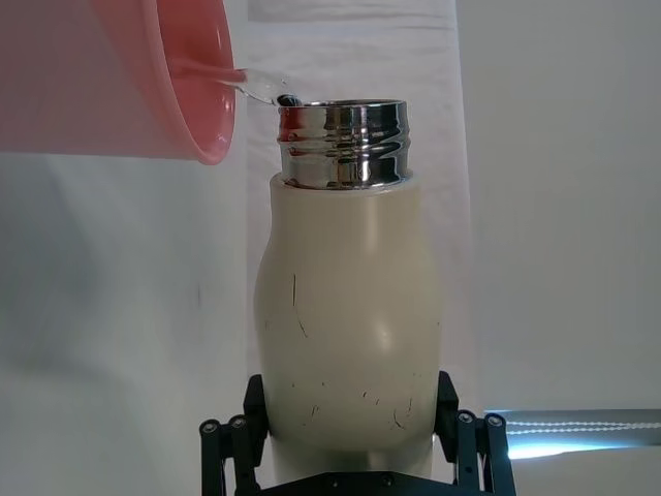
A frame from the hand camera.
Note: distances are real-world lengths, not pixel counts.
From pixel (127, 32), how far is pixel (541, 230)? The 3D distance between pixel (127, 32) and pixel (541, 230) comes to 0.668 m.
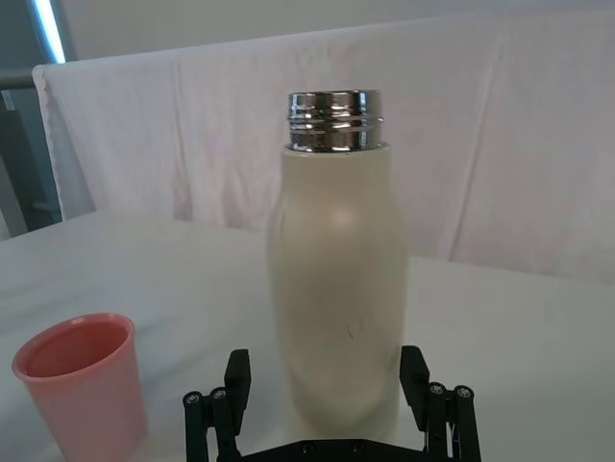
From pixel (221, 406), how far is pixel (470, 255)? The 3D distance between pixel (221, 406) and pixel (470, 255) comes to 0.486 m.
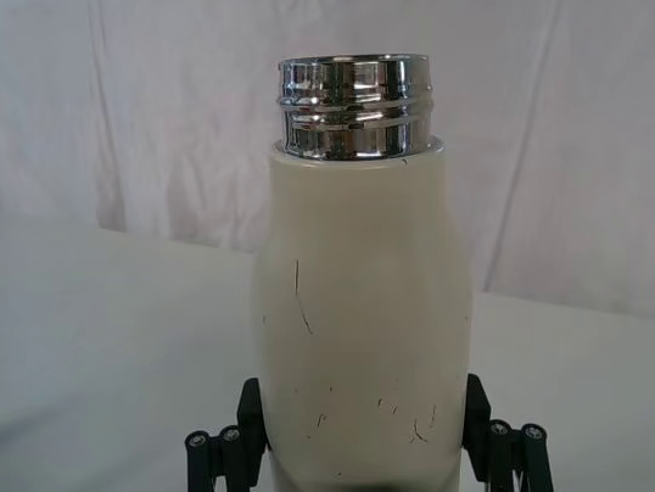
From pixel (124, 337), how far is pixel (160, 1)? The 3D distance between pixel (124, 337) and pixel (160, 1) comes to 0.399 m.
